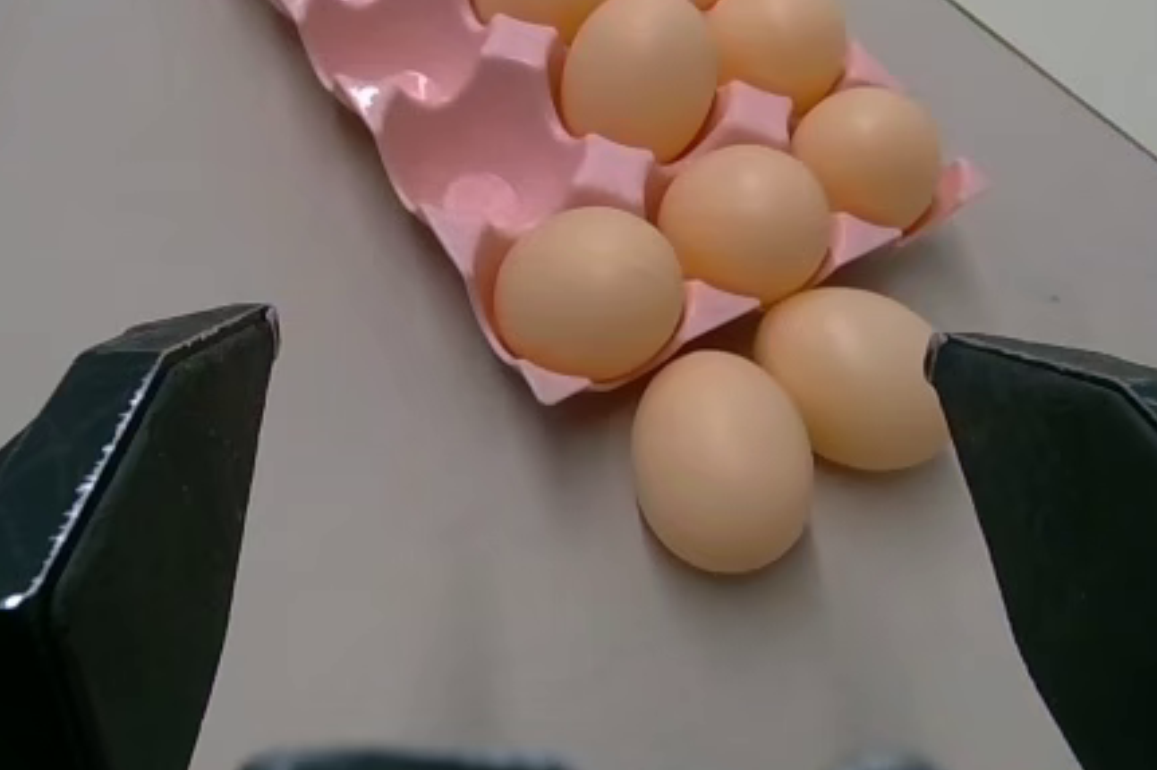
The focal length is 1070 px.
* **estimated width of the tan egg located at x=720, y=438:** 0.04 m
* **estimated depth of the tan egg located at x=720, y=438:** 0.21 m
